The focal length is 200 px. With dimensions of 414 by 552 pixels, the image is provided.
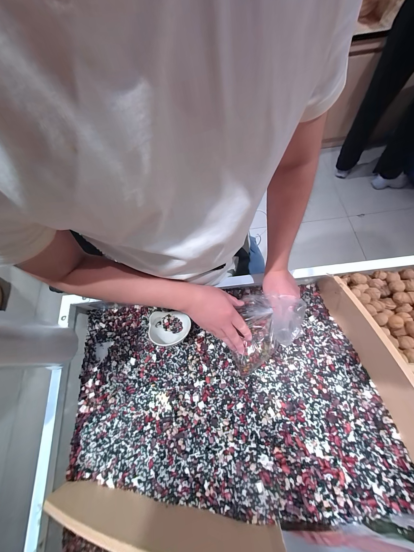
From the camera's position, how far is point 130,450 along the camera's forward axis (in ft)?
1.485

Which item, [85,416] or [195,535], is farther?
[85,416]

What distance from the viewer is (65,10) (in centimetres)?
11.9

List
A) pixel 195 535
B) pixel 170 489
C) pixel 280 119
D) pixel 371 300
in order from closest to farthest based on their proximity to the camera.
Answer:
pixel 280 119 < pixel 195 535 < pixel 170 489 < pixel 371 300

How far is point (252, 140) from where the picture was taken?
22.2cm

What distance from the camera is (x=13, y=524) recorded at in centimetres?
101.0

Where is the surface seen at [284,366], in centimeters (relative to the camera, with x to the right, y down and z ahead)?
(17.5, 20.6, 45.4)

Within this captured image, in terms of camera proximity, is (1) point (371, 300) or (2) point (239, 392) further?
(1) point (371, 300)

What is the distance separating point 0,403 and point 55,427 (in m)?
1.140

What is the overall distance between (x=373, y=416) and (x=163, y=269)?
1.624 feet

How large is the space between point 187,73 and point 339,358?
565 mm

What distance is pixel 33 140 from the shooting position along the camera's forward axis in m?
0.156

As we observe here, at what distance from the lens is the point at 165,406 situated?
0.458 metres

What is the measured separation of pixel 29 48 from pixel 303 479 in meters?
0.610

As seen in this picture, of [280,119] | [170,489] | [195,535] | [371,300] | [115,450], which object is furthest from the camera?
[371,300]

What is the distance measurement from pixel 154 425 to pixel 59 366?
0.271m

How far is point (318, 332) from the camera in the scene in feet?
1.676

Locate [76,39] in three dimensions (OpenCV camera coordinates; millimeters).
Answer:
(-84, -152, 129)

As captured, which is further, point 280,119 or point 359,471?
point 359,471

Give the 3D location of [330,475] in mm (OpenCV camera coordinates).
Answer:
(213, 343, 344)

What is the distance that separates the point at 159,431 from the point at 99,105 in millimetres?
551

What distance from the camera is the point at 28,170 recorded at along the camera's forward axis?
0.540 ft

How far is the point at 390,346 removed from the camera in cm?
37.7
